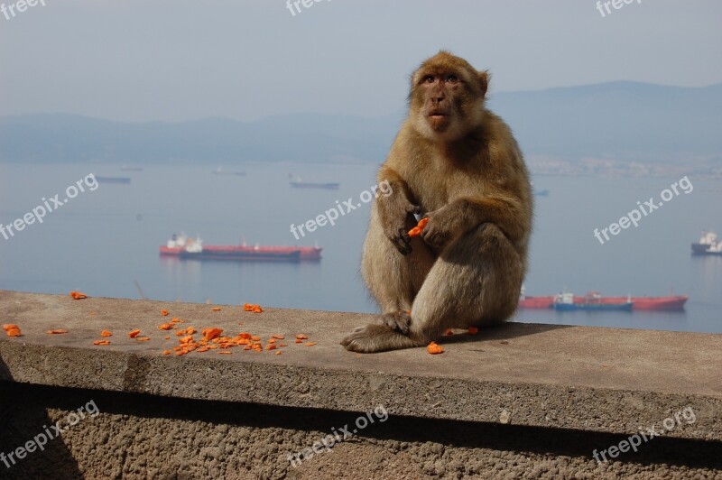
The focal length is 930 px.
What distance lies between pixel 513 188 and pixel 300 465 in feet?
5.39

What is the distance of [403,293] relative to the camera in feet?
15.0

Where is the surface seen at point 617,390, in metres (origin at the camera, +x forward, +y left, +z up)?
(3.45, -0.95, -0.56)

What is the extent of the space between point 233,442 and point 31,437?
969 mm

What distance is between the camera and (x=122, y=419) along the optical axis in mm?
4055

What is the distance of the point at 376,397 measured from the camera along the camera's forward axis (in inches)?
143

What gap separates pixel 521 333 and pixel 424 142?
1.06m

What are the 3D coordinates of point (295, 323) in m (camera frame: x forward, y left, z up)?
(4.82, 0.34, -0.43)

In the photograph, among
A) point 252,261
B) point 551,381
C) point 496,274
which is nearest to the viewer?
point 551,381

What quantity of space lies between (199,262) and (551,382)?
45.2 meters

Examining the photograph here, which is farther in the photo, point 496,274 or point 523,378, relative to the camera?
point 496,274

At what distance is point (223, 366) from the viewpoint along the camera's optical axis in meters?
3.80

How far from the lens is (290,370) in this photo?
12.2ft

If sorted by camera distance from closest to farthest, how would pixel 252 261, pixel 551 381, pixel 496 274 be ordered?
pixel 551 381, pixel 496 274, pixel 252 261

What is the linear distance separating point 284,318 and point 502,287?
4.05 feet

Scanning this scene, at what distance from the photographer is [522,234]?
4.41 m

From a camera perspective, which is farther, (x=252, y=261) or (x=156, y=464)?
(x=252, y=261)

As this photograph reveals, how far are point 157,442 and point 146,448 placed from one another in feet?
0.22

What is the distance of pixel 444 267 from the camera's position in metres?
4.19

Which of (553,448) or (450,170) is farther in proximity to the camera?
(450,170)

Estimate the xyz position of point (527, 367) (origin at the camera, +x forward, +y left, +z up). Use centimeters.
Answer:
(384, -68, -52)

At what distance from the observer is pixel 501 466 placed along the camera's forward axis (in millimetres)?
3619

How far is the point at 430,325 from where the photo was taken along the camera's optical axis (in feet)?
14.0
